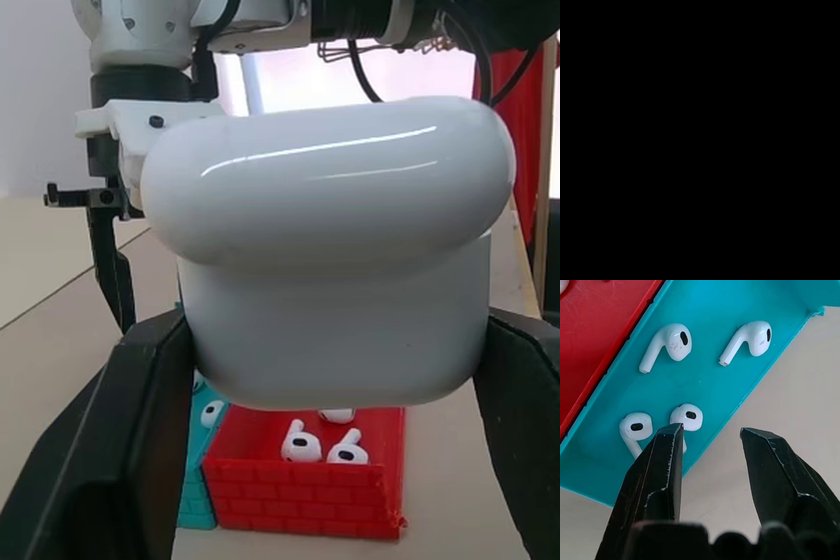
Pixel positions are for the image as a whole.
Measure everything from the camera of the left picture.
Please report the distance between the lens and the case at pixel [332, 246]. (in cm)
About 7.6 cm.
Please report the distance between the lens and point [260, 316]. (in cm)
About 8.8 cm.
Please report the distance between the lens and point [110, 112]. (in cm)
About 25.5 cm.
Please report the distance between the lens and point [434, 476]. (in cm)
About 22.0 cm.
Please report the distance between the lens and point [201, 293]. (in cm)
About 8.7 cm.
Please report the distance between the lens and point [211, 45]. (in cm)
About 28.3 cm.
